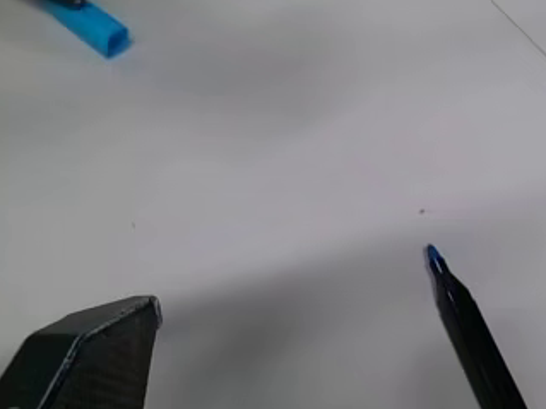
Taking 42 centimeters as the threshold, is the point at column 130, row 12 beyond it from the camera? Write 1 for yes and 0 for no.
0

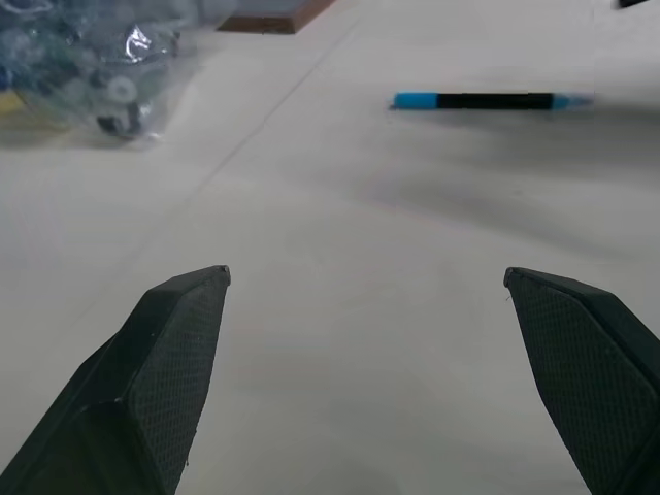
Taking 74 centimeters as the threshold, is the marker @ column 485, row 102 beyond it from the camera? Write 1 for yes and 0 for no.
0

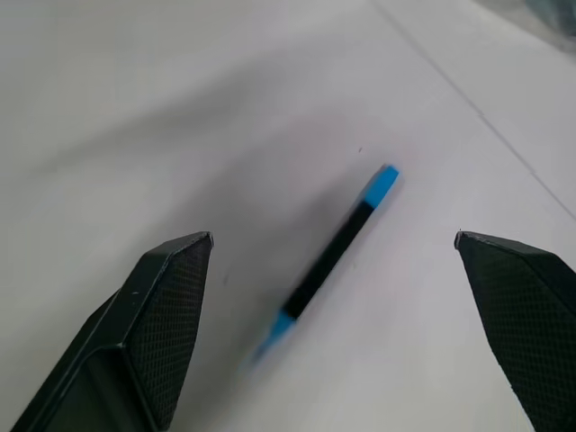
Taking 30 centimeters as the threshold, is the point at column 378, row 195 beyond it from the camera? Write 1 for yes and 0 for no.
0

